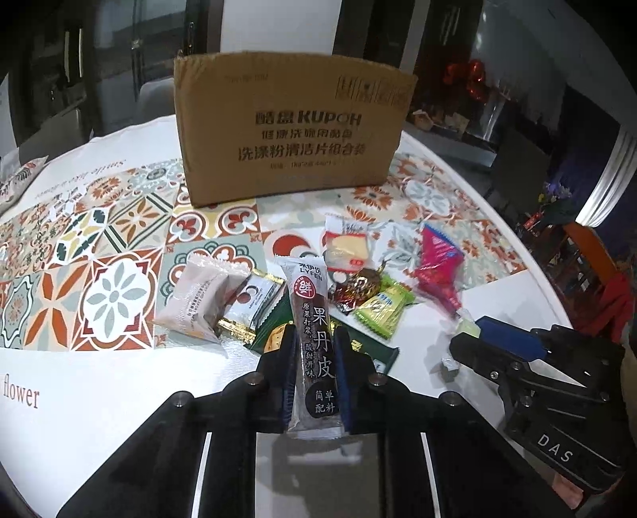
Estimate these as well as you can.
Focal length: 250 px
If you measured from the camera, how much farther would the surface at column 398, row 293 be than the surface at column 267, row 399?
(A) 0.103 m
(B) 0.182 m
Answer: A
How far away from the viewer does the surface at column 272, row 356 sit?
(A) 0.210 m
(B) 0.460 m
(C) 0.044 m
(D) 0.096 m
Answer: D
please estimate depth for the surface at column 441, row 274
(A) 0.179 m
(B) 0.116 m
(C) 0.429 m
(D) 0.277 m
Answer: A
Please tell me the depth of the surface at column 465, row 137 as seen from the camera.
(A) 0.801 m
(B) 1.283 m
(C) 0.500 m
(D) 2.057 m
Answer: D
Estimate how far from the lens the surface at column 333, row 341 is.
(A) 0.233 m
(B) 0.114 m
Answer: B
